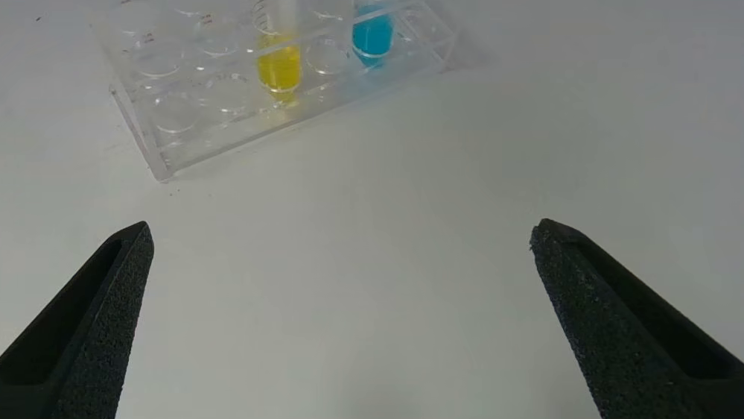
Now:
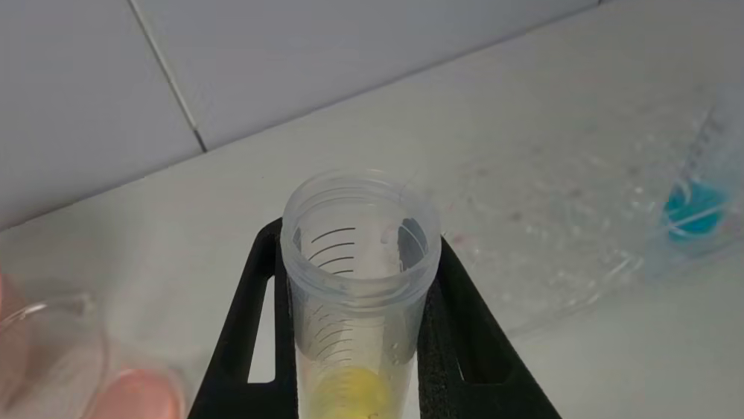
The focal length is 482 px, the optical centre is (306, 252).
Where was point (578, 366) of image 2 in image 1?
[286, 179]
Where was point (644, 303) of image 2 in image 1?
[346, 128]
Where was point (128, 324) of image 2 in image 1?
out of view
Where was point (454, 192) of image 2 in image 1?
[192, 35]
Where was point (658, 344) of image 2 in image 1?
[353, 160]
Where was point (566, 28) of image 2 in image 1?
out of view
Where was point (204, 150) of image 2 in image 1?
out of view
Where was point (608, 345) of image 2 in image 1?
[313, 162]
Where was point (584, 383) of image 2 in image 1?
[290, 192]
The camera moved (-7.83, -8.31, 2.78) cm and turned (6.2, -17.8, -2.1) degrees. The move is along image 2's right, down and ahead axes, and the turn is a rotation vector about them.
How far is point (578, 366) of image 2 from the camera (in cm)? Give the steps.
In image 1: (286, 179)
Lens distortion: small
Without the rotation = (286, 179) rotated by (-6.2, 17.8, 2.1) degrees = (440, 233)
Shift in x = 440 - 578 = -138 px
Pixels from centre = 440 - 306 = 134 px
Depth = (focal length · move right - pixels from centre · move ahead) / shift = (482 · (-7.83) - 134 · 2.78) / (-138) = (-3774.06 - 372.52) / (-138) = -4146.58 / (-138) = 30.0 cm
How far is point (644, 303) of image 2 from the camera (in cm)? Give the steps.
In image 1: (346, 128)
Lens distortion: small
Without the rotation = (346, 128) rotated by (-6.2, 17.8, 2.1) degrees = (507, 180)
Shift in x = 507 - 644 = -137 px
Pixels from centre = 507 - 306 = 201 px
Depth = (focal length · move right - pixels from centre · move ahead) / shift = (482 · (-7.83) - 201 · 2.78) / (-137) = (-3774.06 - 558.78) / (-137) = -4332.84 / (-137) = 31.6 cm
